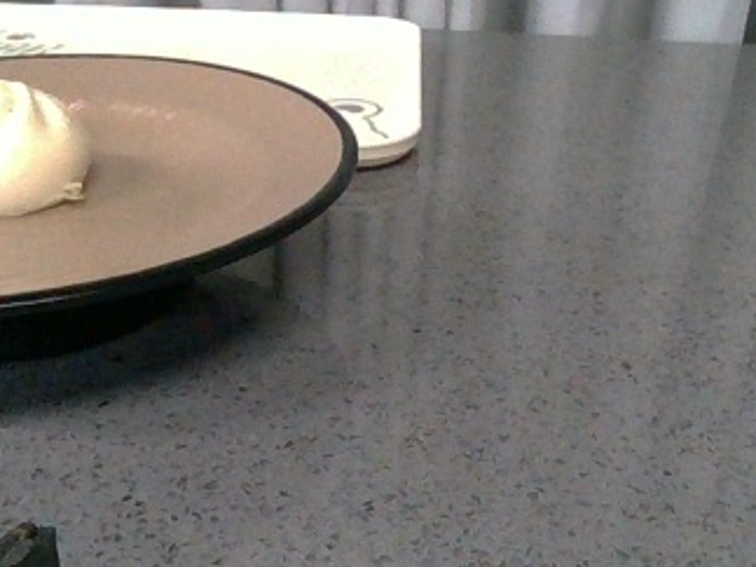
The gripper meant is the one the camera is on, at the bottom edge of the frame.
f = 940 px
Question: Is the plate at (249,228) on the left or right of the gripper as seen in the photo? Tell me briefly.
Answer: Should be left.

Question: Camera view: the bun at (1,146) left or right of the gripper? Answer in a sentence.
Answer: I'd say left.

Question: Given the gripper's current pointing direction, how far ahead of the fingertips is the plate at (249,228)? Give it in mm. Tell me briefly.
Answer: Estimated 149 mm.

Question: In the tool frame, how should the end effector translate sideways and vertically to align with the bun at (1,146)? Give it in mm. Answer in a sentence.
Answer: Aligning the claw with the bun at (1,146) in the gripper frame takes 115 mm to the left and 22 mm down.

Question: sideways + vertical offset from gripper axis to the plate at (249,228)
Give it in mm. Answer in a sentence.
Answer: It's 33 mm to the left and 26 mm down in the gripper's frame.

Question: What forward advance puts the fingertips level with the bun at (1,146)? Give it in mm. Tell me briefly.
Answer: Approximately 205 mm.

